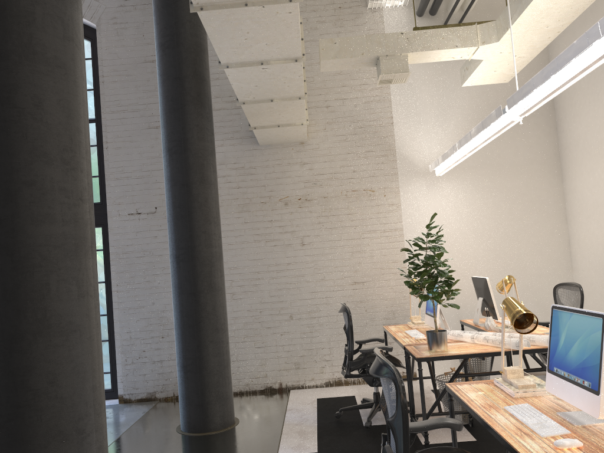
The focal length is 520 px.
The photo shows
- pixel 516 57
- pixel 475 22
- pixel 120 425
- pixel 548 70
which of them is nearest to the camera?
pixel 548 70

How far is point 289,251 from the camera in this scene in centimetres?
640

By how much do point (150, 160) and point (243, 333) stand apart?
2430mm

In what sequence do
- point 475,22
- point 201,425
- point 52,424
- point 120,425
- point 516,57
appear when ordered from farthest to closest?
point 475,22
point 120,425
point 201,425
point 516,57
point 52,424

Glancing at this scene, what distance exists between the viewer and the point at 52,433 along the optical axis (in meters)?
1.93

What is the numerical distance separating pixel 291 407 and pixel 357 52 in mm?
3591

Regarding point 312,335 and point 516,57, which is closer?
point 516,57

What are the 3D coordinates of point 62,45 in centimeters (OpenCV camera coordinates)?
(-96, -76, 210)

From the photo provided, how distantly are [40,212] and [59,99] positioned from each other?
1.51 ft

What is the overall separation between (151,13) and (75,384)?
5.79 m

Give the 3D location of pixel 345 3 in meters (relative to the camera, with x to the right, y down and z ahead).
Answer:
(0.54, -2.89, 6.55)

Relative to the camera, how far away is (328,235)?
6398mm

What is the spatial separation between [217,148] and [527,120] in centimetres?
383

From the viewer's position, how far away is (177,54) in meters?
5.10

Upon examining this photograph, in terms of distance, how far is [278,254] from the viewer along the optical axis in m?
6.40

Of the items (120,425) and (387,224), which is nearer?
(120,425)

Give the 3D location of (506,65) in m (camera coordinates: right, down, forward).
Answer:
(1.80, -1.49, 4.61)

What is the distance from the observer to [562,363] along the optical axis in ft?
7.84

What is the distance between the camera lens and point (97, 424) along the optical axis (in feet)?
6.88

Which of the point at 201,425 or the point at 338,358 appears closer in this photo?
the point at 201,425

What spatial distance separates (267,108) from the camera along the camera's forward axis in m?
4.98

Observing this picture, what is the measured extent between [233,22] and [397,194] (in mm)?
3673

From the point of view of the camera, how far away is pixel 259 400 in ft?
19.5
